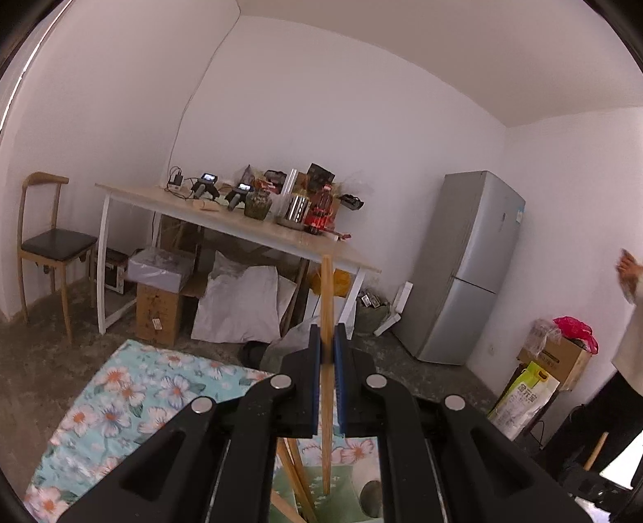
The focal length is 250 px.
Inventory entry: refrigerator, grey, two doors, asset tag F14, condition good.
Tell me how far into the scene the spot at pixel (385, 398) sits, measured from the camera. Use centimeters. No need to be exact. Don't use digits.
seven centimetres
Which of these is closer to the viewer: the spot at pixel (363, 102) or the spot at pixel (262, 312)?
the spot at pixel (262, 312)
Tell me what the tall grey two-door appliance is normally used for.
Keeping food cold
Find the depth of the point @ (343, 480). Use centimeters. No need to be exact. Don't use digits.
seventeen centimetres
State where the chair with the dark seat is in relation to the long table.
The chair is next to the left end of the table.
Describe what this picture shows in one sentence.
A black gripper holds a wooden utensil above a floral cloth in a white-walled room with a cluttered table, a chair, a refrigerator and part of a person at the right edge.
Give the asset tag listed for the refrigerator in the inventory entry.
F14
